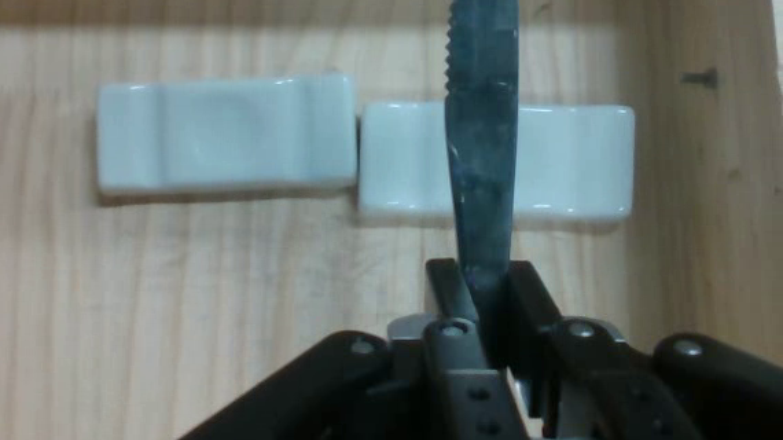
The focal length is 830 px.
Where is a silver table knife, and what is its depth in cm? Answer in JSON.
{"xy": [482, 105], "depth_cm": 17.1}
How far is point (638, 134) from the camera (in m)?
0.345
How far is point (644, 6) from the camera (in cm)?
35.8
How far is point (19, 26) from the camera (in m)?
0.370
